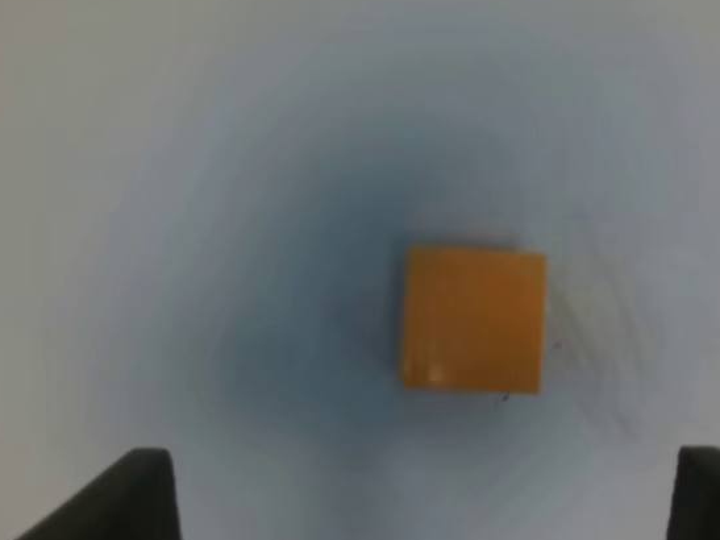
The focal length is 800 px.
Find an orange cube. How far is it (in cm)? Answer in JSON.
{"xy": [473, 333], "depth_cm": 22.7}
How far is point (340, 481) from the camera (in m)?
0.267
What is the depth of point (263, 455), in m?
0.265
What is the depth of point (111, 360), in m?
0.263
